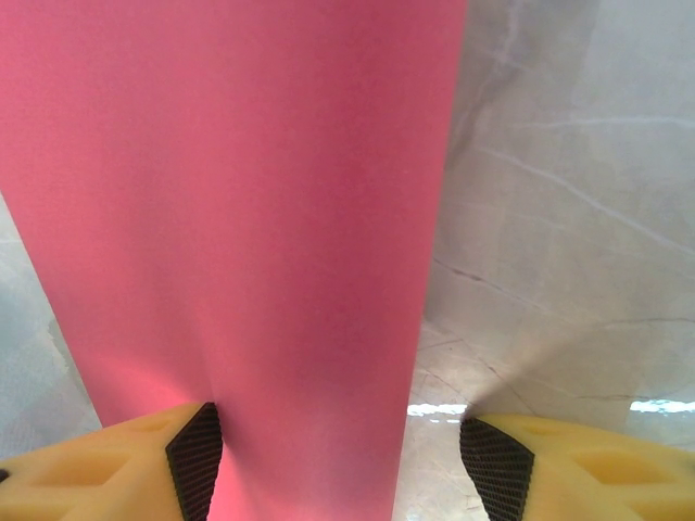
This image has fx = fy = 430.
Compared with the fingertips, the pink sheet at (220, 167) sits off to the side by 20 millimeters to the left.
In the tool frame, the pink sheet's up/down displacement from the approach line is 56 millimeters up.
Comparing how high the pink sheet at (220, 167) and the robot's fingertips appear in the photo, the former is higher.
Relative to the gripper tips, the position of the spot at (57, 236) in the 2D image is higher.
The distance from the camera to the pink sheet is 67 millimeters.
